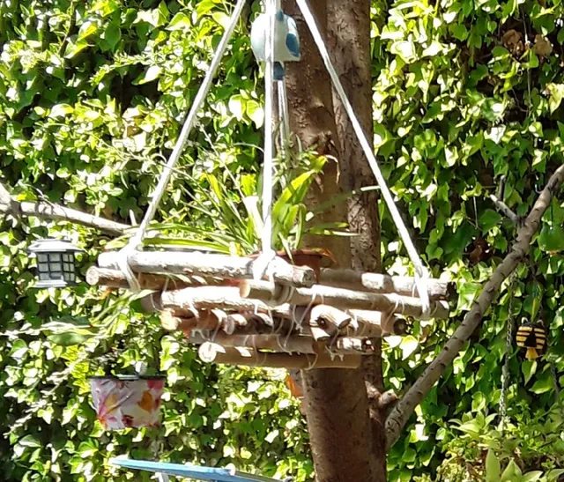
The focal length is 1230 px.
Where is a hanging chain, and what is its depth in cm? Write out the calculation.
Position in the image: (507, 357)
Edge pixels: (501, 431), (514, 274)
Size in pixels = sqrt((514 - 501)^2 + (431 - 274)^2) = 158 px
Physical size: about 33.8 cm
Distance = focal length * physical size / size in pixels = 1230 * 33.8 / 158 = 263.1 cm
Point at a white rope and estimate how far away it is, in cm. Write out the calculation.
Position in the image: (284, 117)
Edge pixels: (282, 79), (285, 158)
Size in pixels = sqrt((285 - 282)^2 + (158 - 79)^2) = 79 px
Physical size: about 13.2 cm
Distance = focal length * physical size / size in pixels = 1230 * 13.2 / 79 = 205.5 cm
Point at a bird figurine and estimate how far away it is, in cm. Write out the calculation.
Position in the image: (280, 40)
Edge pixels: (264, 13), (283, 77)
Size in pixels = sqrt((283 - 264)^2 + (77 - 13)^2) = 67 px
Physical size: about 10.3 cm
Distance = focal length * physical size / size in pixels = 1230 * 10.3 / 67 = 189.1 cm
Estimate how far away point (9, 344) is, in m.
3.78
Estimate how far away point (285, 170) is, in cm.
205.0
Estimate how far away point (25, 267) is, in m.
3.74
